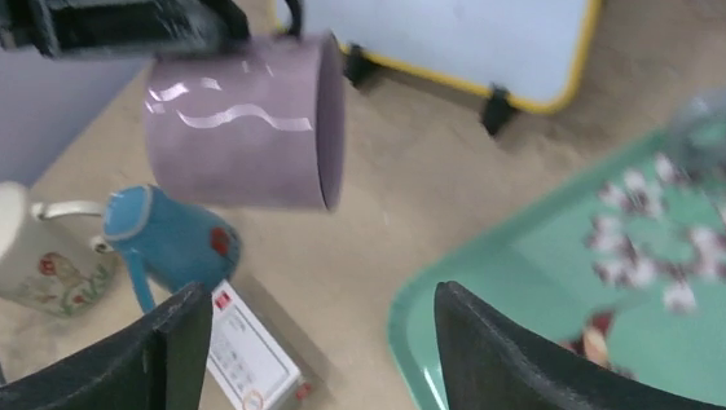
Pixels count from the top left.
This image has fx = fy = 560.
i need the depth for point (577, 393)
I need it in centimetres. 7.5 cm
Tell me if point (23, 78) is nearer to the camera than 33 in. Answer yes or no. yes
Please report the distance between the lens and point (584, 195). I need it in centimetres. 40.2 cm
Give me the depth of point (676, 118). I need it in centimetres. 33.4 cm
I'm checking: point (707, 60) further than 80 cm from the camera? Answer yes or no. no
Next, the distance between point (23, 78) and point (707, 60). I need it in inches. 26.9 in
